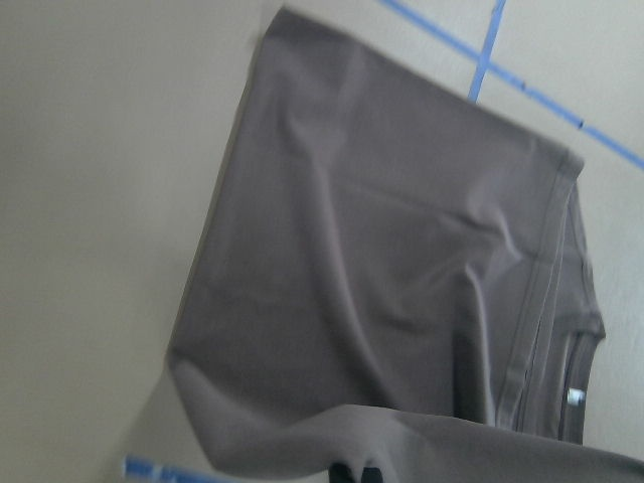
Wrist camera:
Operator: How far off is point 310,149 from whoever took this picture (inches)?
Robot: Approximately 14.2 inches.
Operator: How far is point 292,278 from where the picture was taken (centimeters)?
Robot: Approximately 34.6 centimeters.
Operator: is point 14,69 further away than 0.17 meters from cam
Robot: Yep.
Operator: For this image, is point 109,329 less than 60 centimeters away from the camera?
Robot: Yep.
